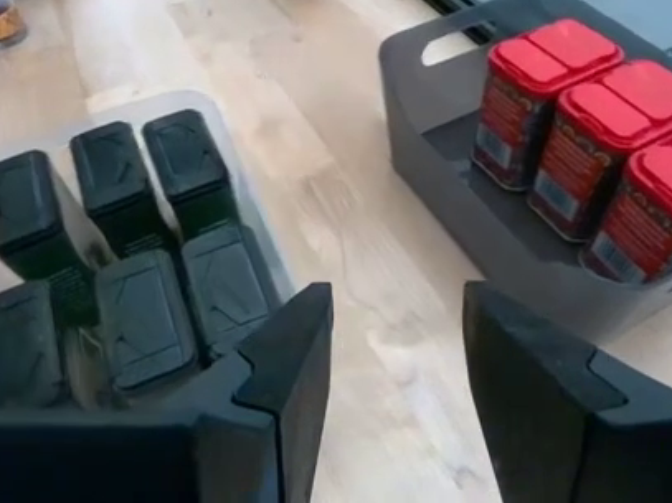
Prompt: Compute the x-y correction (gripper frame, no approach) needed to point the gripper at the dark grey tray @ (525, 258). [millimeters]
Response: 72 mm right; 51 mm down

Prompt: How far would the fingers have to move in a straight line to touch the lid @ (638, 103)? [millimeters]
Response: 216 mm

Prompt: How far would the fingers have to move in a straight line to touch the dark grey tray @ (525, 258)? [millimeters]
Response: 153 mm

